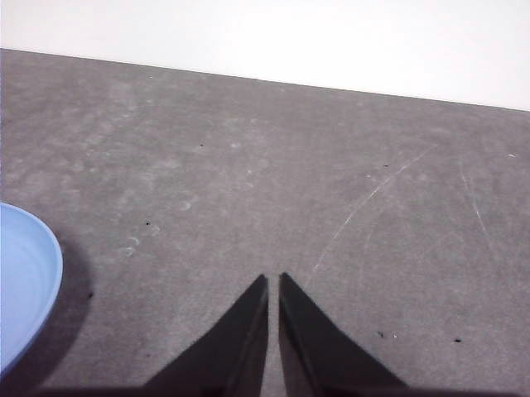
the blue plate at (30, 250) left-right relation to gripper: Left
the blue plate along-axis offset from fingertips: 12.8 cm
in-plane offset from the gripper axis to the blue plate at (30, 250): 17.0 cm to the left / 5.7 cm down
